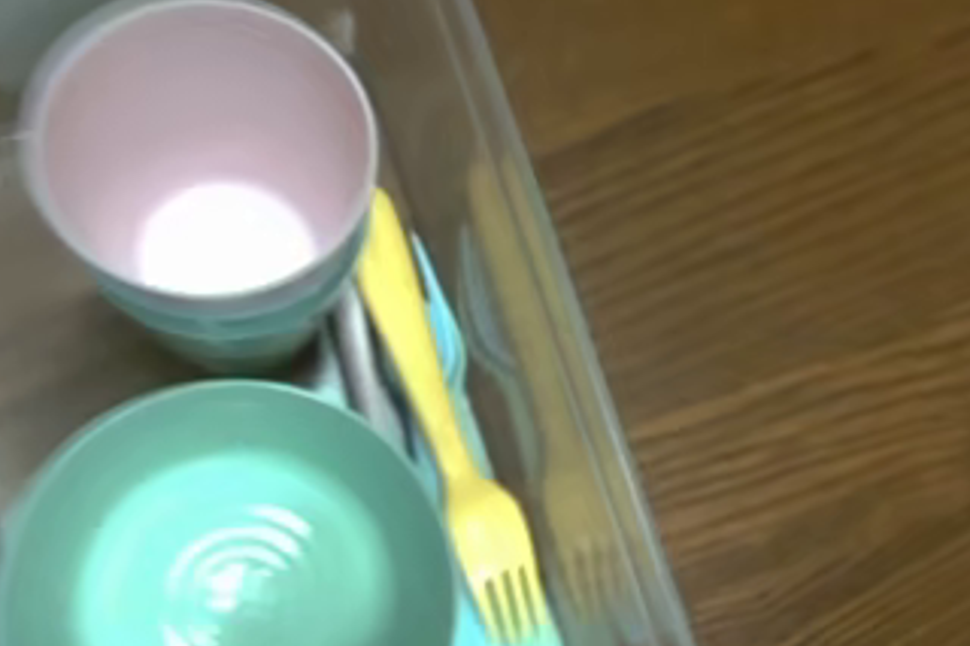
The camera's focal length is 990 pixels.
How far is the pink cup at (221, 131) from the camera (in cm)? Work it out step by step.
Physical size ≈ 7.9 cm
Edges: (110, 299), (295, 21)
Size in the image = √((295 - 110)² + (299 - 21)²) = 334 px
Distance from the camera = focal length · physical size / size in the image = 990 · 7.9 / 334 = 23.4 cm
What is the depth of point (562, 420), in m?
0.271
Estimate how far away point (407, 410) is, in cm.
33.4
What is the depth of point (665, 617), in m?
0.251
